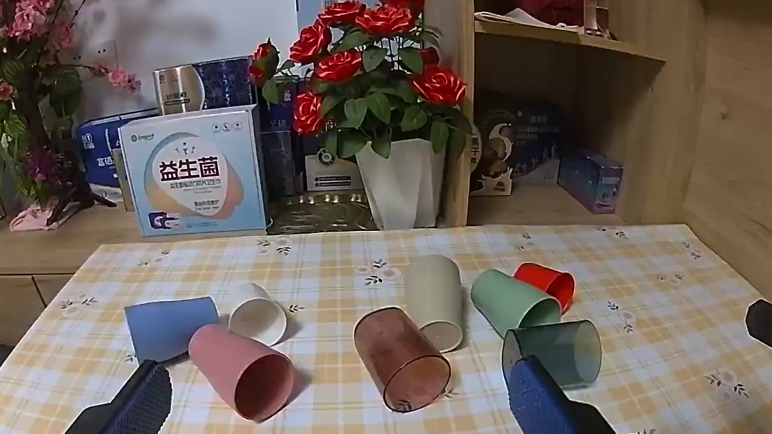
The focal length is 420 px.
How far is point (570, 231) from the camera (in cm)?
71.0
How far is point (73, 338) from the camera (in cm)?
48.9
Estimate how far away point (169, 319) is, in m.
0.437
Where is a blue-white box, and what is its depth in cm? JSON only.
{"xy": [194, 167], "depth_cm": 77.1}
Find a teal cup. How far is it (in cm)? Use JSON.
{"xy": [504, 299], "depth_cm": 44.9}
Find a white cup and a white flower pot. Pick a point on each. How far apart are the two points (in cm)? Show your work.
White cup: pixel (258, 317), depth ~ 47.4 cm
White flower pot: pixel (402, 185), depth ~ 71.5 cm
Difference in the image plane ~ 27.4 cm
Depth difference = 71.5 - 47.4 = 24.1 cm
Distance = sqrt(difference in the image plane**2 + depth difference**2) = sqrt(27.4**2 + 24.1**2) = 36.5 cm
